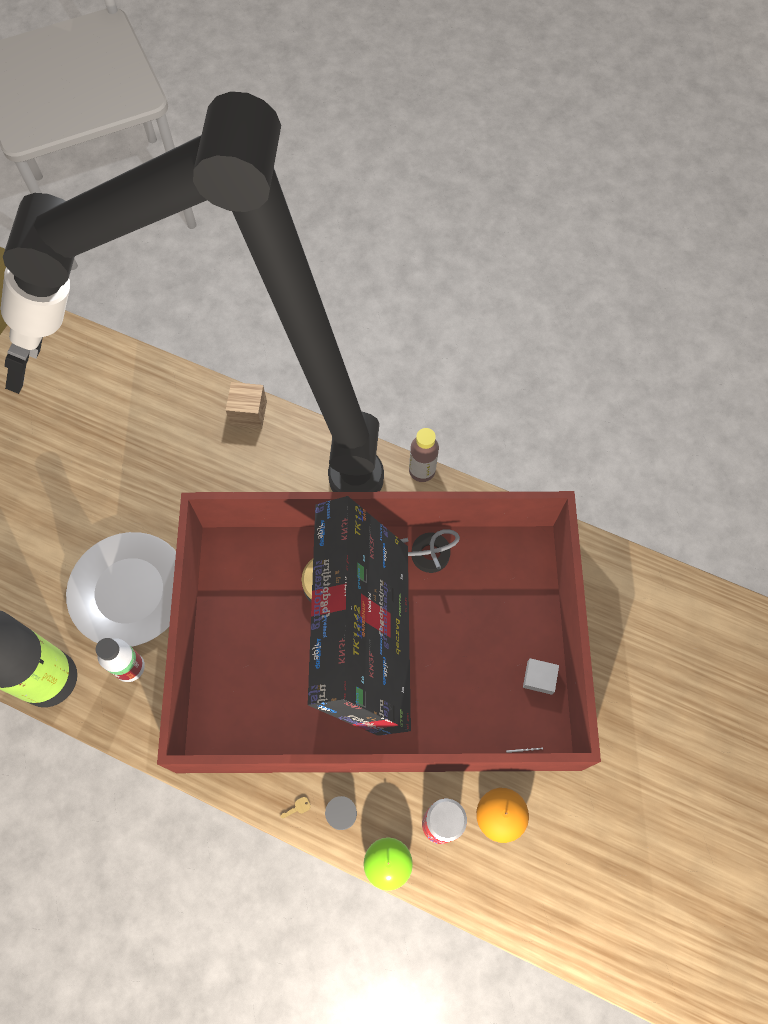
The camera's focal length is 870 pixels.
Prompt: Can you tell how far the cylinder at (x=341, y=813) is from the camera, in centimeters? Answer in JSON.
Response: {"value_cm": 123}

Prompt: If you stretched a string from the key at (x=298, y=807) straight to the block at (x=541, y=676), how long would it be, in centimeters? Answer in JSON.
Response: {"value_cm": 41}

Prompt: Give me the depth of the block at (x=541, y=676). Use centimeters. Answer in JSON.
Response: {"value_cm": 131}

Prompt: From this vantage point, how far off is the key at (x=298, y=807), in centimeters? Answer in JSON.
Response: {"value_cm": 126}

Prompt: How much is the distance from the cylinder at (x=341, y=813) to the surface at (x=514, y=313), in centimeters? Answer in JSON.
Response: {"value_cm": 174}

